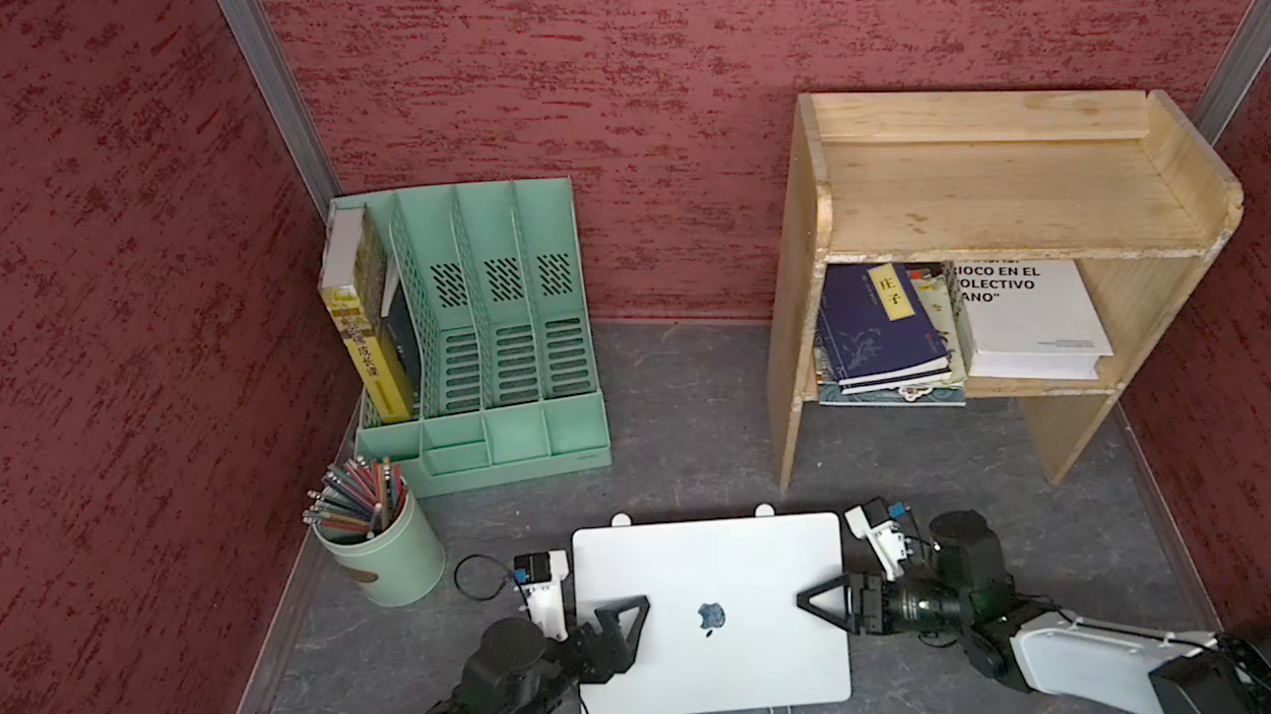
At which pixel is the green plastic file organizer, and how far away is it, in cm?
(487, 285), 116.5 cm
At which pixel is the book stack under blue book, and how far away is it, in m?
(952, 392), 0.863 m
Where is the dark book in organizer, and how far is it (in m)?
(398, 318), 1.015 m
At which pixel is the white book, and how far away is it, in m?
(1022, 318), 0.894 m
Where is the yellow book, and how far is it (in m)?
(342, 267), 0.913 m
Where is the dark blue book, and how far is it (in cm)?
(878, 333), 88.8 cm
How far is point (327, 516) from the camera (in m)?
0.83
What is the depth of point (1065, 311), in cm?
89.7
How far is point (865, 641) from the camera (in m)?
0.90
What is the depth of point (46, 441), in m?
0.62
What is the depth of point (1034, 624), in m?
0.65
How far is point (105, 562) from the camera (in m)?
0.69
